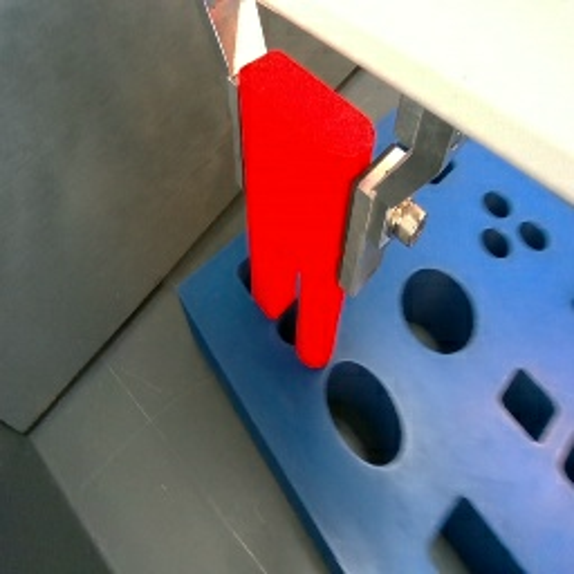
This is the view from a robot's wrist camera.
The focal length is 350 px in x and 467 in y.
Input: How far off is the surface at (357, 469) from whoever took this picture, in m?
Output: Around 0.165 m
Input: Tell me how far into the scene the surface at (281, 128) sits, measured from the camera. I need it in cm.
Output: Around 11.7 cm
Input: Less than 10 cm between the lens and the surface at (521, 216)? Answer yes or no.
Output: No
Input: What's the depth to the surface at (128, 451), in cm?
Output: Around 21.7 cm
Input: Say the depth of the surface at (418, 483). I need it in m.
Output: Around 0.163 m
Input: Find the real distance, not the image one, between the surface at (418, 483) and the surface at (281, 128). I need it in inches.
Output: Around 5.3 in
